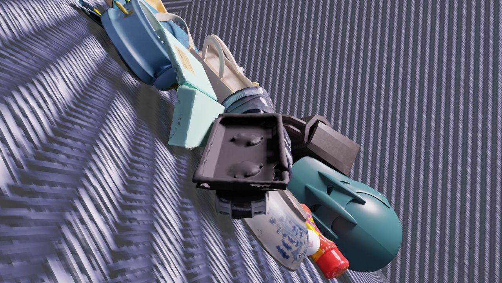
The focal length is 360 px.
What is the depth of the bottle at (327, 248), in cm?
63.7
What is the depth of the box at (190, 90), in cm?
47.1
